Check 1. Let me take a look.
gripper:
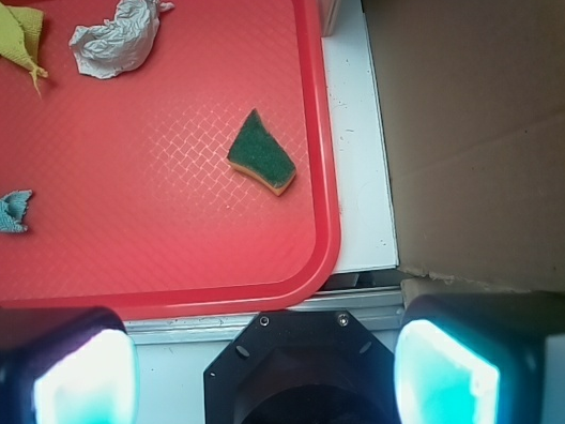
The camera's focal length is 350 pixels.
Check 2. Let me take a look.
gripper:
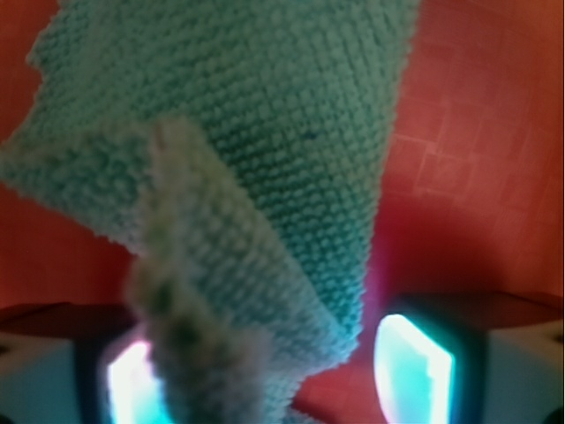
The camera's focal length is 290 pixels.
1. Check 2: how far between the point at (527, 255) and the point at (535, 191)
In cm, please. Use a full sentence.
The distance from the point at (527, 255) to the point at (535, 191) is 2.0 centimeters.
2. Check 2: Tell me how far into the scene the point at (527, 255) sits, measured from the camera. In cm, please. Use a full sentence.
The estimated depth of the point at (527, 255) from the camera is 8.1 centimeters.
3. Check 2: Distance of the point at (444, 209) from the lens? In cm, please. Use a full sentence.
The point at (444, 209) has a depth from the camera of 7.7 centimeters.
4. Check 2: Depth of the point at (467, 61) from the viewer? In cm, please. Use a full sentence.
The camera sees the point at (467, 61) at a depth of 6.7 centimeters.
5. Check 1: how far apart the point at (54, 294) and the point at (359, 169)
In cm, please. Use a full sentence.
The straight-line distance between the point at (54, 294) and the point at (359, 169) is 28.5 centimeters.
